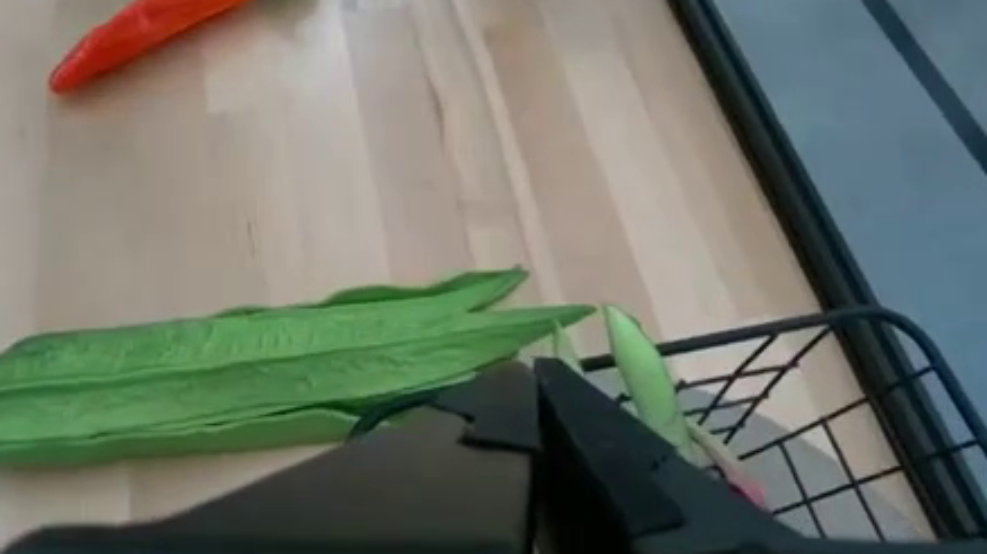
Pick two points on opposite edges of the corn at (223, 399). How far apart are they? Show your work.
True size ≈ 6.4 cm
Edge pixels: (211, 316), (231, 452)
Apparent size = √((231 - 211)² + (452 - 316)²) = 137 px
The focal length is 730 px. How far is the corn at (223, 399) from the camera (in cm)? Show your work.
Depth = focal length · true size / apparent size = 730 · 6.4 / 137 = 34.1 cm
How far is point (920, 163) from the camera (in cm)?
163.0
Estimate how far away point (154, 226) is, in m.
0.413
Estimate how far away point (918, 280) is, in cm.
145.7
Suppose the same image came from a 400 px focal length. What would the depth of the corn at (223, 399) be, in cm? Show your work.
Depth = focal length · true size / apparent size = 400 · 6.4 / 137 = 18.7 cm
